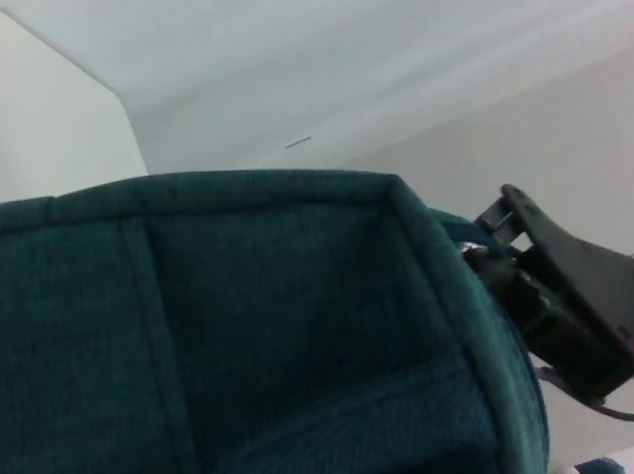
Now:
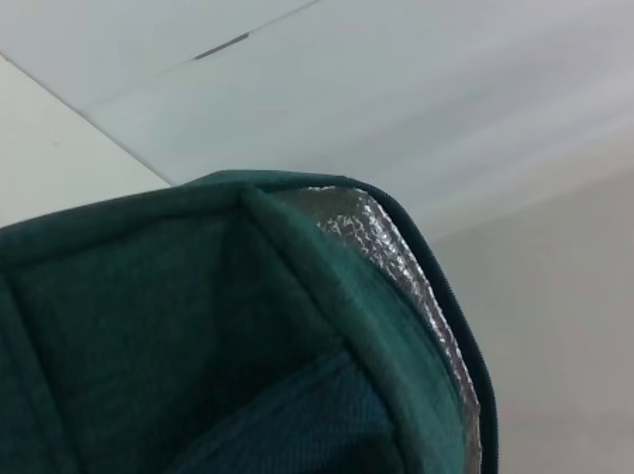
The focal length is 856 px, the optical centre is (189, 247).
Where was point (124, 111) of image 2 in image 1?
[53, 8]
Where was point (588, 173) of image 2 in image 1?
[541, 71]
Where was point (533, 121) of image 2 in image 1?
[486, 16]
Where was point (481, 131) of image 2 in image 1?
[433, 27]
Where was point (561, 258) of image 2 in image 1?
[512, 158]
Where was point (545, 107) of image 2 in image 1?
[499, 1]
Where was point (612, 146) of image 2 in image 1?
[565, 42]
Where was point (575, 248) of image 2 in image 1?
[526, 147]
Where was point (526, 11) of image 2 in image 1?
out of view
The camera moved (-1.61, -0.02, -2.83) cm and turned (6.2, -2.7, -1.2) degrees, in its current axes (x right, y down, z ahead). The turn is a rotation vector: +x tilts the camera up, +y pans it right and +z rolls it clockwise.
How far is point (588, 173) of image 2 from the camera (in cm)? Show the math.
Same point in image 1: (541, 71)
Lens distortion: small
Corrected for the turn = (541, 71) rotated by (-6.2, 2.7, 1.2) degrees = (586, 171)
Shift in x = 586 - 588 = -2 px, too small to triangulate
Depth ≈ 142.4 cm
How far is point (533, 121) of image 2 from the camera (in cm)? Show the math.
Same point in image 1: (486, 16)
Lens distortion: small
Corrected for the turn = (486, 16) rotated by (-6.2, 2.7, 1.2) degrees = (528, 116)
Shift in x = 528 - 533 = -5 px, too small to triangulate
Depth ≈ 103.5 cm
